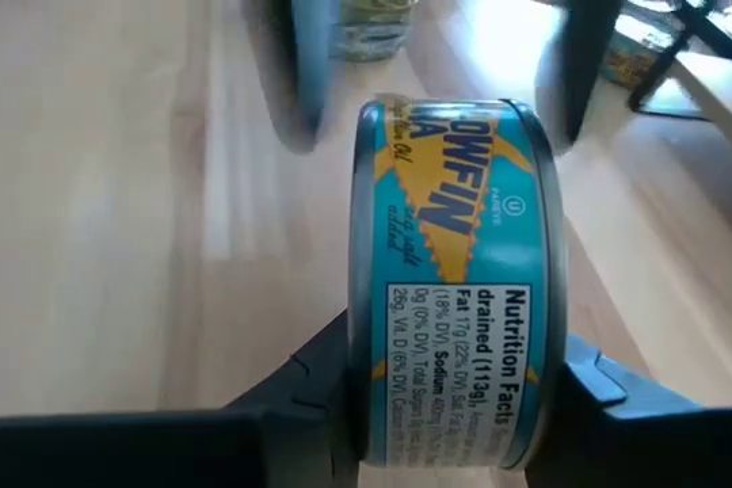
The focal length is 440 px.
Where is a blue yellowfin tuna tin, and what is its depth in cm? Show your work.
Position in the image: (450, 271)
Edges: (349, 280), (566, 287)
Span in pixels = √((566 − 349)² + (287 − 280)²) = 217 px
Real span ≈ 3.4 cm
Depth = focal length × real span / span in pixels = 440 × 3.4 / 217 = 6.9 cm
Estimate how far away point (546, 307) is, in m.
0.067
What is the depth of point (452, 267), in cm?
6.7
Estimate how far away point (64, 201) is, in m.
0.157
